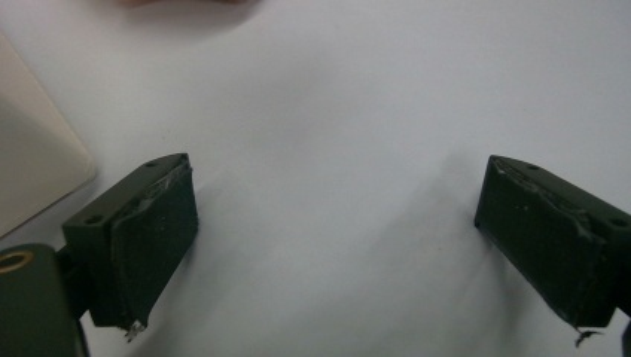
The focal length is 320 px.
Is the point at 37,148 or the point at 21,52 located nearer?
the point at 37,148

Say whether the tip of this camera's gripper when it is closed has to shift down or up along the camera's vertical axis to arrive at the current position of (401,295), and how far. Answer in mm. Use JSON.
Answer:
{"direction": "down", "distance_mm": 38}

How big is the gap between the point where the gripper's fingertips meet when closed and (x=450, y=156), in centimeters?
4.2

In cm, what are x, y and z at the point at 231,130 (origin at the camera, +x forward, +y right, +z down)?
(11.2, -2.9, -1.7)

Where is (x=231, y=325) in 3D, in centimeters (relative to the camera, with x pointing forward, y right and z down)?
(8.7, -2.3, 3.9)

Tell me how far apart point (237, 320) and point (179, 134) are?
0.064 m

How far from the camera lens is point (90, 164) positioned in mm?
101

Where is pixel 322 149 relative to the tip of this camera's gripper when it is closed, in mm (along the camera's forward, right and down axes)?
(2, -2, -5)

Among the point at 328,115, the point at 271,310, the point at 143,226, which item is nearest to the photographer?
the point at 143,226

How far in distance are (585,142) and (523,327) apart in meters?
0.072

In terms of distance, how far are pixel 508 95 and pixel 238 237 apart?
0.112 meters

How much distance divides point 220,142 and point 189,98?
0.022 meters

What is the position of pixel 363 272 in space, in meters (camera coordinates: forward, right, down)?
(0.094, 0.014, 0.027)

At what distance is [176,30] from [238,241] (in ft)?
0.305

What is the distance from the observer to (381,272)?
0.094m

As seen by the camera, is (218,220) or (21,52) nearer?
(218,220)

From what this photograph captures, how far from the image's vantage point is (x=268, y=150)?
0.109 meters

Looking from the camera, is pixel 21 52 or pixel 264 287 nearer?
pixel 264 287

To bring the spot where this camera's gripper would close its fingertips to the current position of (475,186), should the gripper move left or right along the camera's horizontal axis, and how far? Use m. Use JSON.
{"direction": "right", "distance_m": 0.048}

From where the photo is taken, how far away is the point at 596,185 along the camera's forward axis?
0.354 feet

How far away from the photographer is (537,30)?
139 mm

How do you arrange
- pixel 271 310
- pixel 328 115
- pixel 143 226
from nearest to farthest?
pixel 143 226 < pixel 271 310 < pixel 328 115

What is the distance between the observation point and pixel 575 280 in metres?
0.062

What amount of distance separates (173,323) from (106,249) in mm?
41

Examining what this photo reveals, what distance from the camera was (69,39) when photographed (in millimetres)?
127

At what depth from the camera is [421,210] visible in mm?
102

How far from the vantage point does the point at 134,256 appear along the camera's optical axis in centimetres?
6.2
